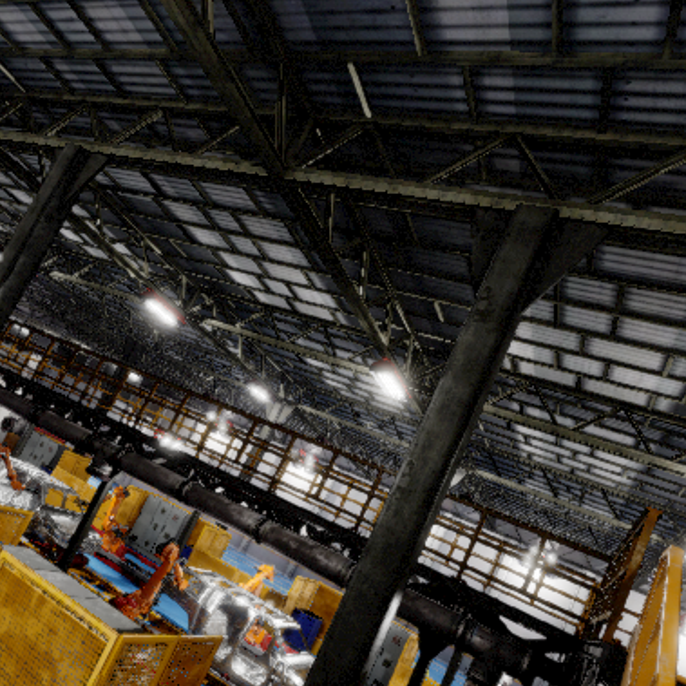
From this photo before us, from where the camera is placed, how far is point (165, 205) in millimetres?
13852

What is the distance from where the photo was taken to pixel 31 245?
943 centimetres

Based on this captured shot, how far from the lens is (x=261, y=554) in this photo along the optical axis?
37373 millimetres

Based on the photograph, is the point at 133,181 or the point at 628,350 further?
the point at 133,181

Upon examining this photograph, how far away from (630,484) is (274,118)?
15.3 metres

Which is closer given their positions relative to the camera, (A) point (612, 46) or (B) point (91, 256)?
(A) point (612, 46)

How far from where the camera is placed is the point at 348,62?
746 cm

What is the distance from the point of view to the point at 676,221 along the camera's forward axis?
6.15 meters

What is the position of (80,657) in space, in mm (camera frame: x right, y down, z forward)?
(-2591, 3104, 5146)

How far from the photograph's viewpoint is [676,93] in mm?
6208

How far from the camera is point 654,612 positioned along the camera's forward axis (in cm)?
492

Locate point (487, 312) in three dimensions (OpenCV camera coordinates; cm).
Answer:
(145, -27, 616)

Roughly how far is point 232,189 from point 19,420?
14082 mm

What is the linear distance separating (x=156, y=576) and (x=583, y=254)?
9.13 meters

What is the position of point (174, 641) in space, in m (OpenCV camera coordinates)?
(-1.87, 3.31, 5.89)

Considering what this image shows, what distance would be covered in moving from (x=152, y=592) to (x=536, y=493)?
13.8 m

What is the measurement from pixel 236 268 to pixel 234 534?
92.3 ft

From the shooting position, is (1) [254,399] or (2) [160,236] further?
(1) [254,399]

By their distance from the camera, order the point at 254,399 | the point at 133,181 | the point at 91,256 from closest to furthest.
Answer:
the point at 133,181 < the point at 91,256 < the point at 254,399

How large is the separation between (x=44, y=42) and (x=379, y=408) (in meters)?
16.3

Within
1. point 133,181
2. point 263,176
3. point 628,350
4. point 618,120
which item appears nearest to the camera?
point 618,120

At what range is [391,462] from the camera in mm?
34224

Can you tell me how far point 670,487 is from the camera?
1671 cm
